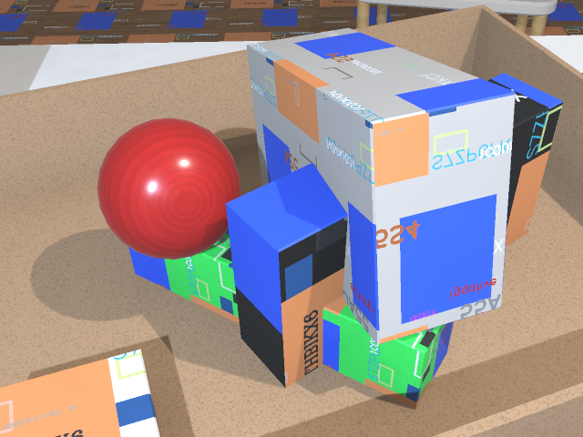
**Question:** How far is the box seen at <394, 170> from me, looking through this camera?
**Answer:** Roughly 10.1 inches.

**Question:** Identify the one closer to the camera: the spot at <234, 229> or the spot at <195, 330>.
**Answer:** The spot at <234, 229>.

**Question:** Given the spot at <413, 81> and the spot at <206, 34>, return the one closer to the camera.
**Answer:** The spot at <413, 81>.

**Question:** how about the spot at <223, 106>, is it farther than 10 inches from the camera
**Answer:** Yes.

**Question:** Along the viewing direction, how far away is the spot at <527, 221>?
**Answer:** Roughly 15.8 inches.

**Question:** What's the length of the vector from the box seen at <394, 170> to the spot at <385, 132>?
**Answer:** Roughly 0.6 inches.

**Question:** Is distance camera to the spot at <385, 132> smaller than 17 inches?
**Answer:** Yes.

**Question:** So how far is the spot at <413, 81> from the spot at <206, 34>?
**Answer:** Roughly 86.7 inches.

